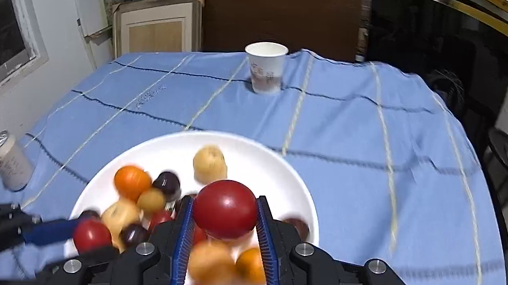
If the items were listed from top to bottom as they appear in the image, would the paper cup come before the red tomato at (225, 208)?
yes
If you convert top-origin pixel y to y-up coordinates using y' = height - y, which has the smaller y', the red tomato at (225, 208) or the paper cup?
the red tomato
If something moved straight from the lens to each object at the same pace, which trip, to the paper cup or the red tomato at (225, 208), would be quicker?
the red tomato
